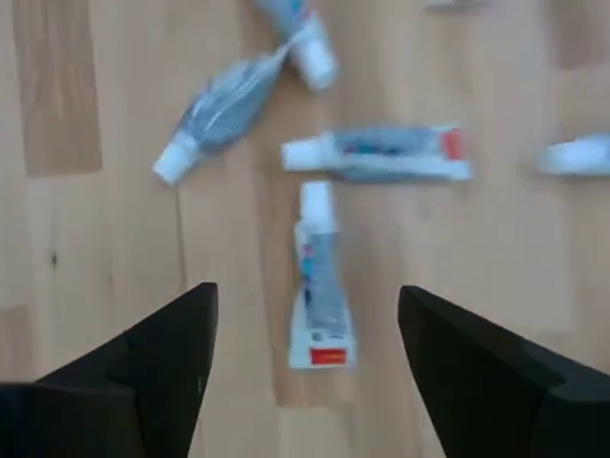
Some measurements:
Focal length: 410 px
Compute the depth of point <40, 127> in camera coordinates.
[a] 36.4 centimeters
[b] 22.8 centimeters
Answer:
b
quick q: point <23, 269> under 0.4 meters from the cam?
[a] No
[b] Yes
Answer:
b
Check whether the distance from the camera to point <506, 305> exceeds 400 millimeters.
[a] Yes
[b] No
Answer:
b
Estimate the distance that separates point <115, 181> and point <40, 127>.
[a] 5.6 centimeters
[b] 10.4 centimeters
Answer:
a
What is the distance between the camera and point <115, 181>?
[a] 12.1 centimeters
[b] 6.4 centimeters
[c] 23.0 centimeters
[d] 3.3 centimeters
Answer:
c
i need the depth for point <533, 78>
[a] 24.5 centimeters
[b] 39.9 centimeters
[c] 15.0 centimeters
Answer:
a
